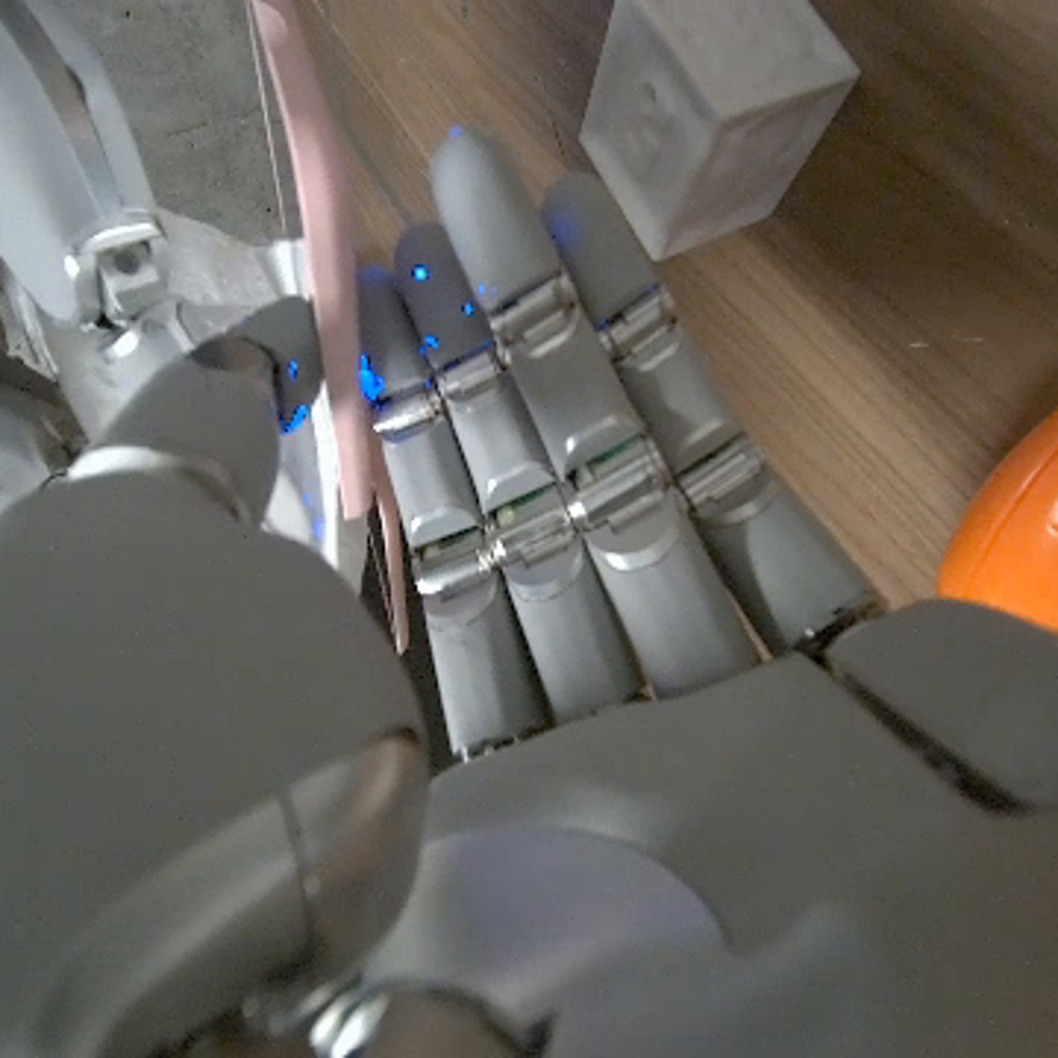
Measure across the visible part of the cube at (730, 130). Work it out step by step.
Real span ≈ 7.8 cm
Endpoints: (583, 130), (824, 130)
Span in pixels = 824 - 583 = 241 px
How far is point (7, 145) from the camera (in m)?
0.118
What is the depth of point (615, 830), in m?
0.061
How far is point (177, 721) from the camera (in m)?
0.046
